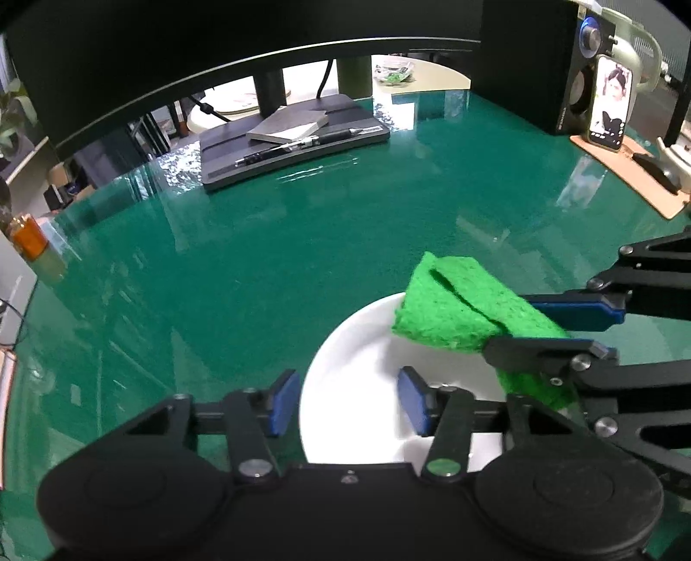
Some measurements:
Can you tell how far pixel (535, 52) is from the camera? I need it in centimetres. Round it. Tell me briefly. About 30 cm from the camera.
Looking at this photo, is pixel (305, 110) or pixel (299, 274) farther from where the picture was taken? Answer in a sentence. Pixel (305, 110) is further.
Quick one: depth of pixel (110, 159)? I need it in centimetres. Round it. Answer in a sentence. It's 140 cm away.
Pixel (92, 302) to pixel (299, 274), how far? I need it in centimetres. Round it. Answer in a sentence. My estimate is 20 cm.
How far apart are pixel (134, 172) and pixel (274, 252) in real space, point to point? I need it in centimetres. Round it. Tell me briefly. Somewhere around 32 cm.
Check which of pixel (134, 172) and pixel (92, 302) is farther from the camera. Answer in a sentence. Pixel (134, 172) sits farther back.
Checking: how far is pixel (274, 252) from my camera right now? I need it in centimetres. Round it. Answer in a sentence. I'd say 24 cm.
